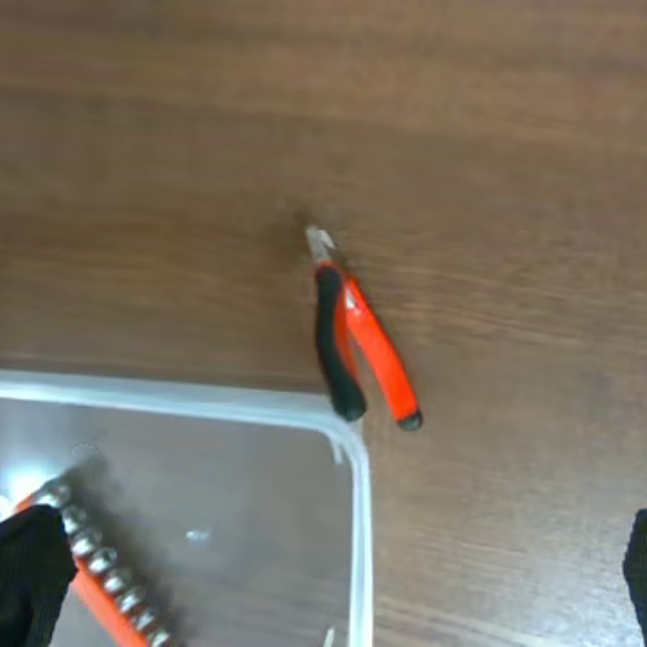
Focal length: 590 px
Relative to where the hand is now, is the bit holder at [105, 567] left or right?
left
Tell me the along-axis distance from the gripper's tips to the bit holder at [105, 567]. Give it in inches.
6
